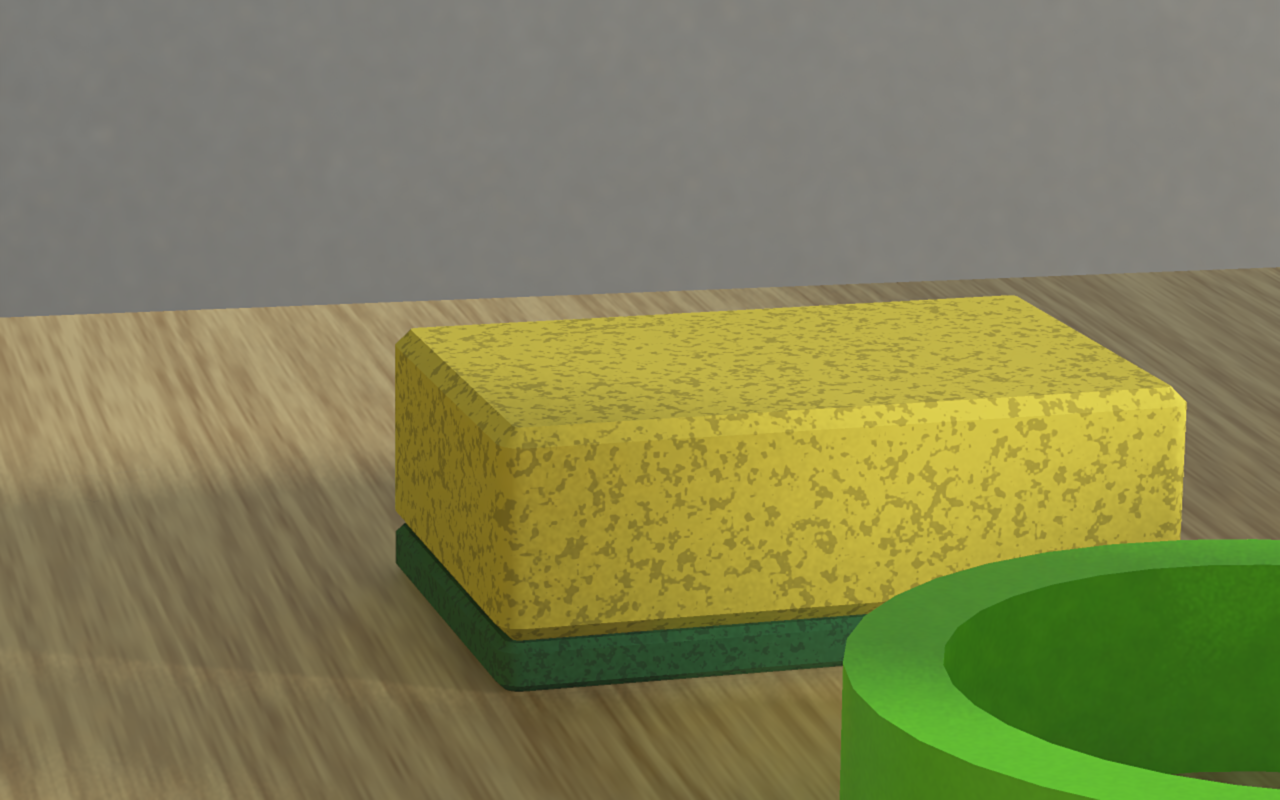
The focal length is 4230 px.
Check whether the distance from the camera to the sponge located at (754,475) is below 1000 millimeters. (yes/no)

yes

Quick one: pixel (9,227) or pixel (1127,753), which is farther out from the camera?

pixel (9,227)

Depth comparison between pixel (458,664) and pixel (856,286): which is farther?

pixel (856,286)

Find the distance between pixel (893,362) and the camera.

522 millimeters

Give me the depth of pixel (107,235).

3563 millimeters

